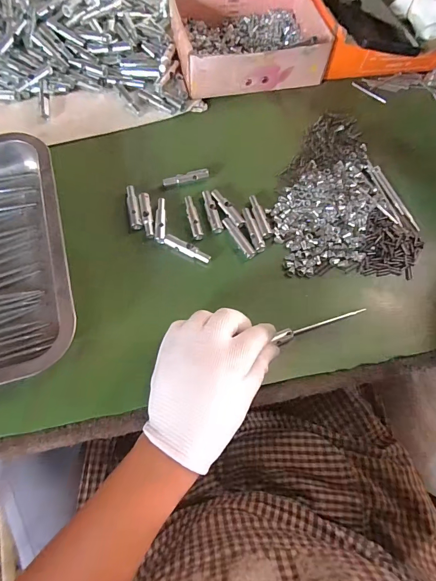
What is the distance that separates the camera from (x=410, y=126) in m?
0.419

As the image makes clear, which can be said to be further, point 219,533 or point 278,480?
point 278,480

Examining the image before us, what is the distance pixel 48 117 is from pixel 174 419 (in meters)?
0.378

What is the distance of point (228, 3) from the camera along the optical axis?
442mm

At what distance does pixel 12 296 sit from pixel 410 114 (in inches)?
20.00

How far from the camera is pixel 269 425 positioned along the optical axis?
16.61 inches

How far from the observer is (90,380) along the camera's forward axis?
0.297 m

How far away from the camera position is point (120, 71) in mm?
420

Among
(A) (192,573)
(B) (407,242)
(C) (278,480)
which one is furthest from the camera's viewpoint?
(C) (278,480)

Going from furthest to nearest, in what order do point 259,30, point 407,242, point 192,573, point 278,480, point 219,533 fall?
point 259,30
point 278,480
point 407,242
point 219,533
point 192,573

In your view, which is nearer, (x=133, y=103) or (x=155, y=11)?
(x=133, y=103)

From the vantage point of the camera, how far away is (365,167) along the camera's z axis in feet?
1.271

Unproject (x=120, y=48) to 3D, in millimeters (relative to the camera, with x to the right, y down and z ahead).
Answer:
(-124, -306, 424)

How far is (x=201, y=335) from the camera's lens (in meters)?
0.265

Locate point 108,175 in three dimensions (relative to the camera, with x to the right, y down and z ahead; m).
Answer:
(-0.117, -0.123, 0.358)

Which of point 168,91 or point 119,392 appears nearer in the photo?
point 119,392

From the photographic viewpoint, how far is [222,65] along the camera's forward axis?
38.2 cm

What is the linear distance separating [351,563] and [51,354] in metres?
0.278

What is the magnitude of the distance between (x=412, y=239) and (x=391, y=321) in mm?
230

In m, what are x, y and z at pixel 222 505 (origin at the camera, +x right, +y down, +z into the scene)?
(0.005, 0.222, 0.346)

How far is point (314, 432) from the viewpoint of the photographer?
397 mm

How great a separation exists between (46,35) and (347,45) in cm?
37.2

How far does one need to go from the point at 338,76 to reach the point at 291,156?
0.146m
